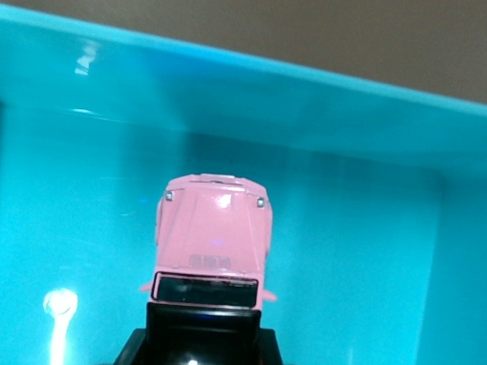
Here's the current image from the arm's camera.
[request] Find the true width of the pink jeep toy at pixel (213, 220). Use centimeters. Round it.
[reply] 5 centimeters
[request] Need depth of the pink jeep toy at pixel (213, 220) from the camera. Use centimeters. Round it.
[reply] 15 centimeters
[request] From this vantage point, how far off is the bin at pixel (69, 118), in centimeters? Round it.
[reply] 20 centimeters
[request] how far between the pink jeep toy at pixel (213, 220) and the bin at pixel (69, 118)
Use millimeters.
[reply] 113 millimeters
